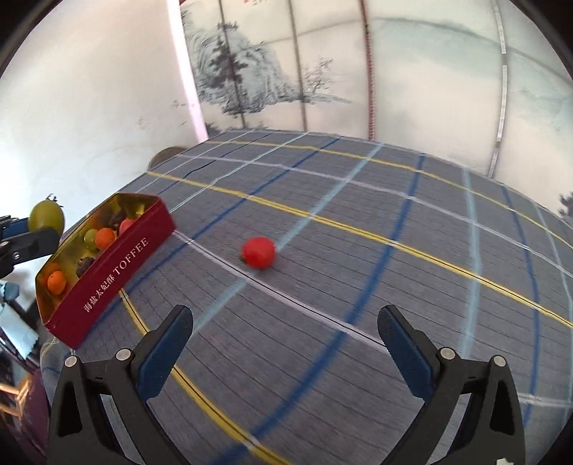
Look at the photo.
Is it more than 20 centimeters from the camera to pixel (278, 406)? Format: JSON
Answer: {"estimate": false}
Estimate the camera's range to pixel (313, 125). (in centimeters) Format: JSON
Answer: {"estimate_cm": 103.5}
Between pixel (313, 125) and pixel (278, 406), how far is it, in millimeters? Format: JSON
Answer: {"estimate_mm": 1182}
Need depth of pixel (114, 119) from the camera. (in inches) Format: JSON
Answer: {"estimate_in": 41.3}
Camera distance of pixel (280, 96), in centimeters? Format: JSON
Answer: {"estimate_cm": 105.9}
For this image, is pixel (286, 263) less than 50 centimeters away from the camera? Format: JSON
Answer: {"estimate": true}
